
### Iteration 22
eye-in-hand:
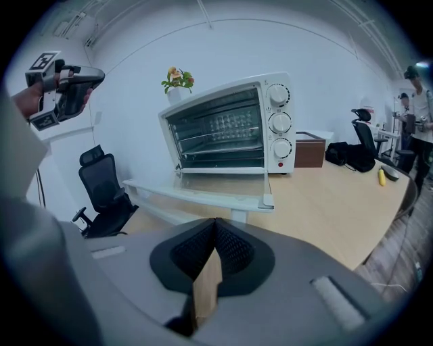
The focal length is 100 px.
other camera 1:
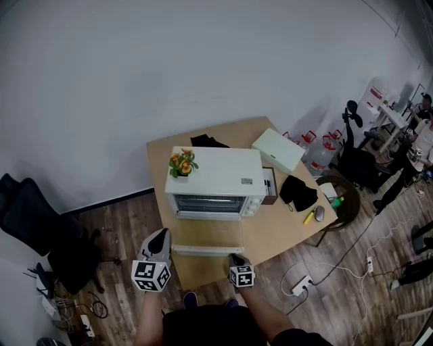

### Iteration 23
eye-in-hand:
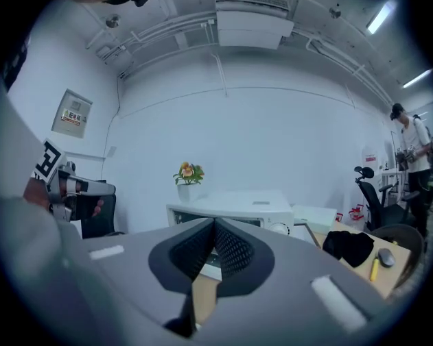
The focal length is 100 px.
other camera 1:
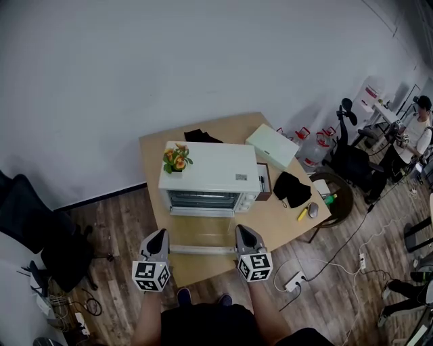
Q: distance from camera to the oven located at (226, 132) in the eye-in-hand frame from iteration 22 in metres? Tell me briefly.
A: It's roughly 0.498 meters from the lens.
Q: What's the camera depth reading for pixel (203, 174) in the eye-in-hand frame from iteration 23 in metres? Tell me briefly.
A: Pixel (203, 174) in the eye-in-hand frame from iteration 23 sits about 0.422 meters away.
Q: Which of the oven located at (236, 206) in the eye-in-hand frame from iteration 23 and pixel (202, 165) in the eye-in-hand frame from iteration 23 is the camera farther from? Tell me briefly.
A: Pixel (202, 165) in the eye-in-hand frame from iteration 23 is further.
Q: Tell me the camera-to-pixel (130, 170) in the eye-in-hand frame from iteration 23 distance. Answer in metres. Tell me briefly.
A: It's about 1.148 meters away.
